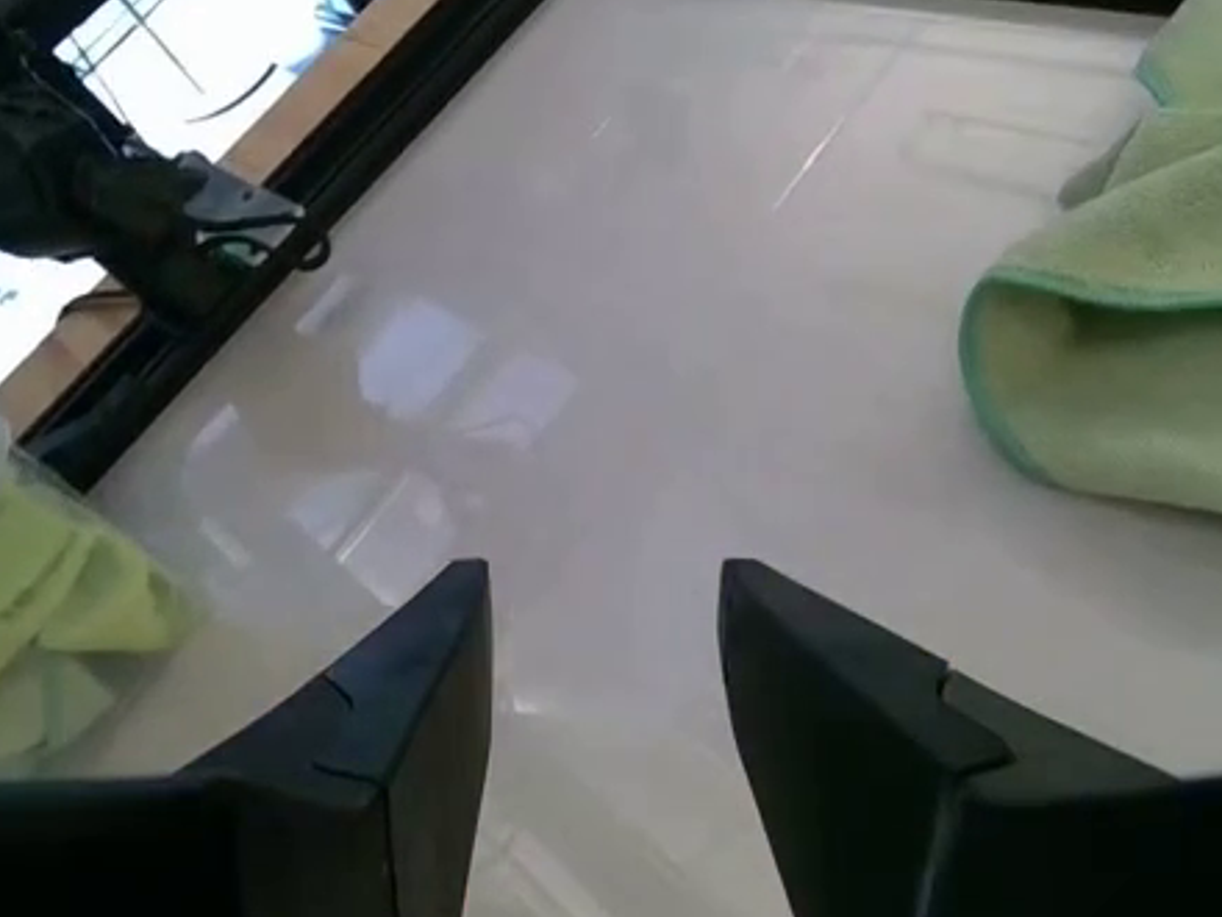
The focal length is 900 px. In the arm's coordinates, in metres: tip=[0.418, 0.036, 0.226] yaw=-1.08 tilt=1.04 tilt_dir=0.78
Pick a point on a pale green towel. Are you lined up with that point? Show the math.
Pale green towel: pixel (1209, 301)
Going straight down, the gripper lands at: (889, 888)
Offset right in the picture ≈ 0.137 m
Offset up in the picture ≈ 0.151 m
Picture right, in the arm's axes = (cos(yaw), sin(yaw)) = (cos(-1.08), sin(-1.08)) = (0.471, -0.882)
Picture up, in the arm's axes = (-sin(yaw), cos(yaw)) = (0.882, 0.471)
Move = offset right × picture right + offset up × picture up = 0.137 × (0.471, -0.882) + 0.151 × (0.882, 0.471) = (0.198, -0.050) m
Target = tip + move = (0.418, 0.036) + (0.198, -0.050) = (0.616, -0.014) m
Length of the move = √(0.198² + (-0.050)²) = 0.204 m
Lined up (within 0.02 m)? 0.204 ≥ 0.02, so no
